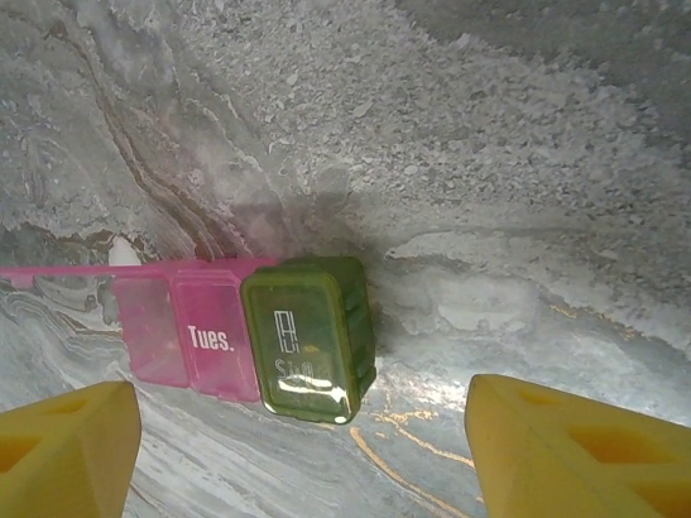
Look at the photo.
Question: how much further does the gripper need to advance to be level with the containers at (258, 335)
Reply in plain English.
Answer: About 4 centimeters.

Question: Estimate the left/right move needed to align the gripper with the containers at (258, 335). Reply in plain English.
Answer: Estimate: 1 centimeter to the left.

